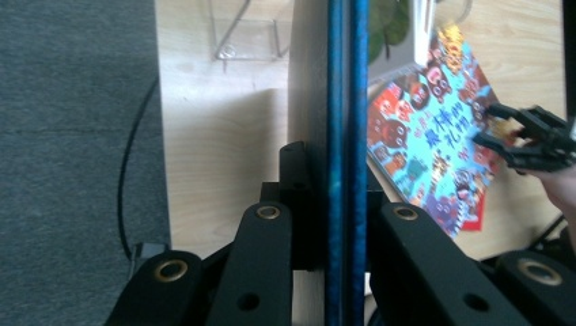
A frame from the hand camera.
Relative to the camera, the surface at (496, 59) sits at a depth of 54.3 centimeters.
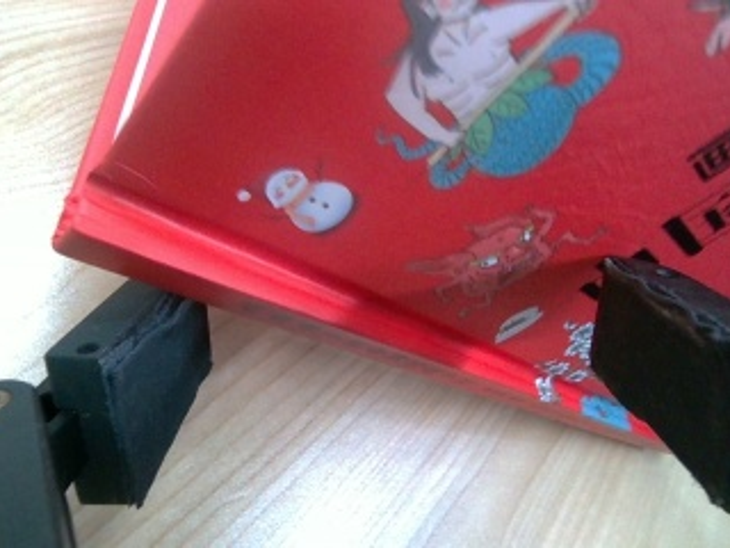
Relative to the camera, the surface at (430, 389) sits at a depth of 16.4 centimeters.
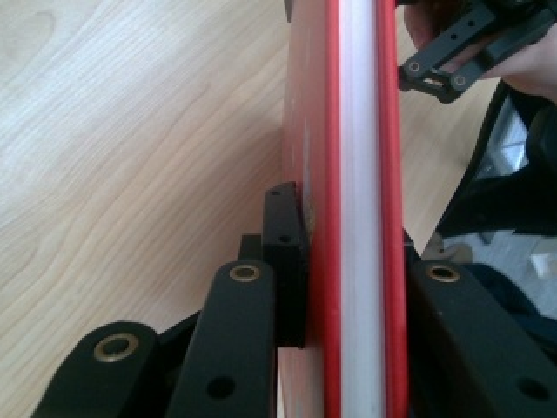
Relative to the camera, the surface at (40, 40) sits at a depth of 22.9 centimeters.
